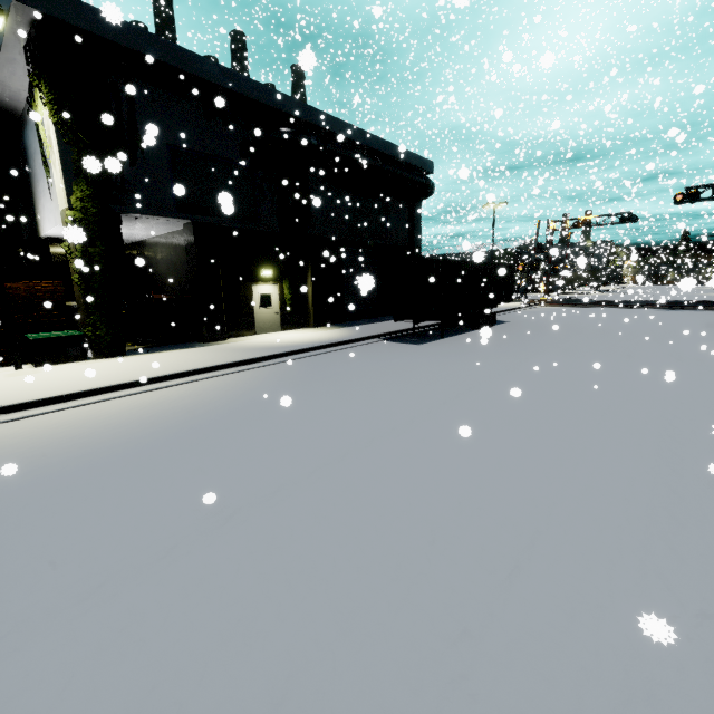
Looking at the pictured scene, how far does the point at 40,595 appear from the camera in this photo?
123 inches

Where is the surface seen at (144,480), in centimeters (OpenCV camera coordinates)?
(-297, 172, 498)

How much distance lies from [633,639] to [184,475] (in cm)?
513

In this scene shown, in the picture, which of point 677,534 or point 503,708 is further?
point 677,534

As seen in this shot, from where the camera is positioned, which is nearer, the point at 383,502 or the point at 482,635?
the point at 482,635

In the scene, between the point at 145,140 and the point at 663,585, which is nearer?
the point at 663,585

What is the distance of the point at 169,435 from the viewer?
6.48 metres

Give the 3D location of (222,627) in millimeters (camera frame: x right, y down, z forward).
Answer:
(-1058, 2128, 2809)

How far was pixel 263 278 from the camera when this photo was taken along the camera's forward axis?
1741 cm

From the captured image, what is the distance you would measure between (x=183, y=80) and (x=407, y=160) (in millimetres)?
13910

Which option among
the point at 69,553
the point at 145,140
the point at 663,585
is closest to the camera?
the point at 663,585

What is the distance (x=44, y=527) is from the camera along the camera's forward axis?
4.05m

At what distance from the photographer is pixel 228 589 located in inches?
124

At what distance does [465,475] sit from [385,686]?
2.90m

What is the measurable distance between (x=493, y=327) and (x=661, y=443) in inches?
596

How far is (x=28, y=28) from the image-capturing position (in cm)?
1049

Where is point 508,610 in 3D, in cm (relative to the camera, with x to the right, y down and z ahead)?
(122, 205, 288)

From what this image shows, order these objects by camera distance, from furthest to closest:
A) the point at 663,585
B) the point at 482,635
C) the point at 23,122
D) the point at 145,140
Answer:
the point at 23,122
the point at 145,140
the point at 663,585
the point at 482,635

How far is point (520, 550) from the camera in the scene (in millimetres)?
3525

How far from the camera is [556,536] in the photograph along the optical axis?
146 inches

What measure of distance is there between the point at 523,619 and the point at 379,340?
45.3 feet

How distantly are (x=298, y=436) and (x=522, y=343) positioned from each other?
12119mm

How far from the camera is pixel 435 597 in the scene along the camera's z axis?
9.93ft
